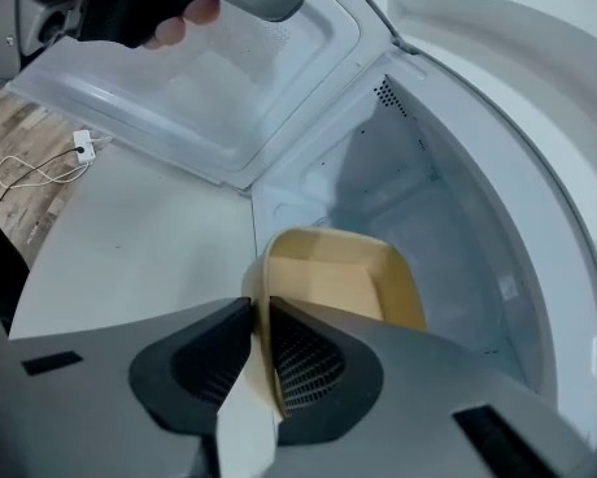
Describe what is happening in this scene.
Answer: A gripper is holding a container by its rim at the opening of a white appliance that looks like a microwave, with its door open. At the top, a hand holds a grey and black device. A wood-look floor with a white plug or adapter and some cables can be seen on the left.
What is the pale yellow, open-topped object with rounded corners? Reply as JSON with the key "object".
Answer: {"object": "container"}
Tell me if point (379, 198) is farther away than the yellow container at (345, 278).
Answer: Yes
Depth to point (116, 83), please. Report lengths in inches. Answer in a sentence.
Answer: The estimated depth of point (116, 83) from the camera is 3.7 inches.
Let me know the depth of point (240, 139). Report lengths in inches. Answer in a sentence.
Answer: In camera coordinates, point (240, 139) has a depth of 7.2 inches.
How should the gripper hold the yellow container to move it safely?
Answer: Pinch its side wall firmly and keep it level.
